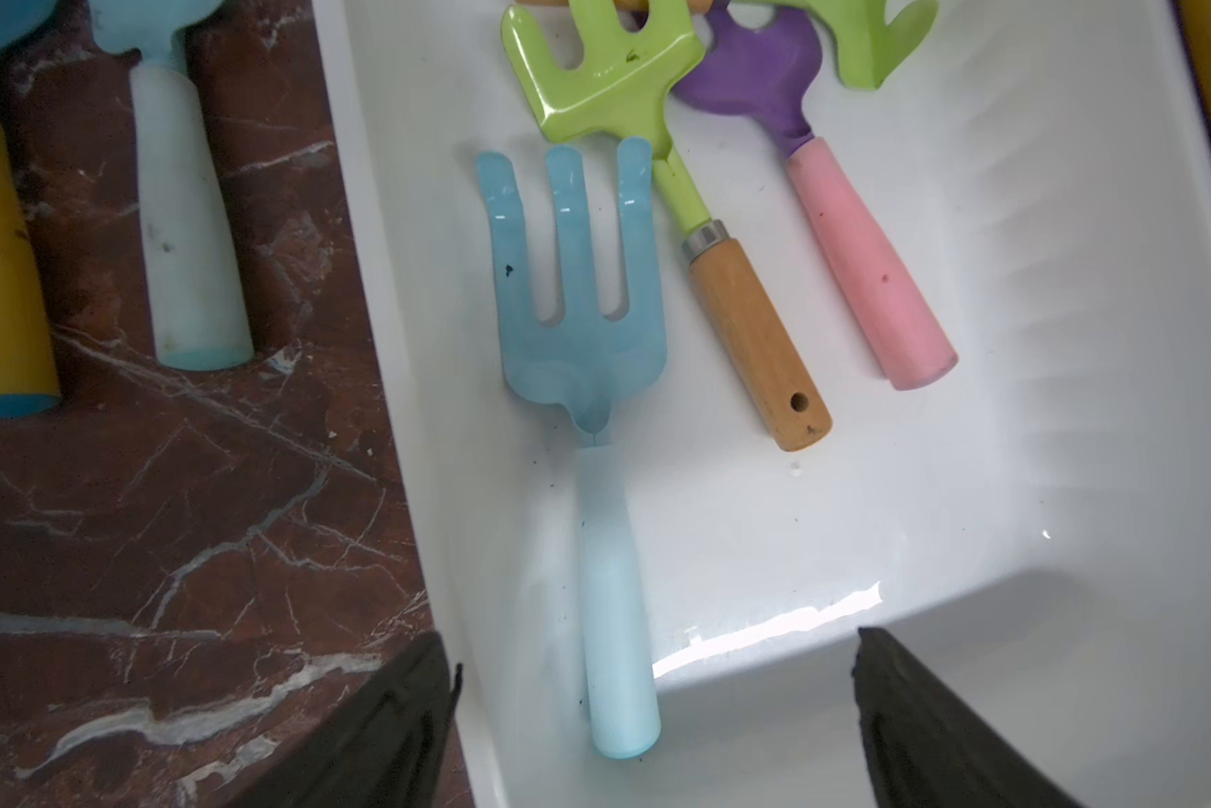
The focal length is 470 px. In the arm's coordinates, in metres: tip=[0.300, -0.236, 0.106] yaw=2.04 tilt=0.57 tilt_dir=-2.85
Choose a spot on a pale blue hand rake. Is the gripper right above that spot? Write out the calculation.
Pale blue hand rake: at (581, 363)
Spot straight below the gripper: (626, 555)
Gap right in the image ≈ -0.018 m
Gap up in the image ≈ 0.069 m
Image right, in the arm's axes = (cos(yaw), sin(yaw)) = (cos(2.04), sin(2.04)) = (-0.452, 0.892)
Image up, in the arm's axes = (-sin(yaw), cos(yaw)) = (-0.892, -0.452)
Move = gap right × image right + gap up × image up = -0.018 × (-0.452, 0.892) + 0.069 × (-0.892, -0.452) = (-0.053, -0.047) m
New position = tip + move = (0.300, -0.236) + (-0.053, -0.047) = (0.247, -0.283) m
Length of the move = √((-0.053)² + (-0.047)²) = 0.071 m
Lined up (within 0.02 m)? 0.071 ≥ 0.02, so no
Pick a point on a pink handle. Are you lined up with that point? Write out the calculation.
Pink handle: at (908, 339)
Spot straight below the gripper: (626, 555)
Gap right in the image ≈ 0.108 m
Gap up in the image ≈ 0.076 m
Image right, in the arm's axes = (cos(yaw), sin(yaw)) = (cos(2.04), sin(2.04)) = (-0.452, 0.892)
Image up, in the arm's axes = (-sin(yaw), cos(yaw)) = (-0.892, -0.452)
Move = gap right × image right + gap up × image up = 0.108 × (-0.452, 0.892) + 0.076 × (-0.892, -0.452) = (-0.117, 0.062) m
New position = tip + move = (0.300, -0.236) + (-0.117, 0.062) = (0.183, -0.174) m
Length of the move = √((-0.117)² + 0.062²) = 0.132 m
Lined up (within 0.02 m)? 0.132 ≥ 0.02, so no
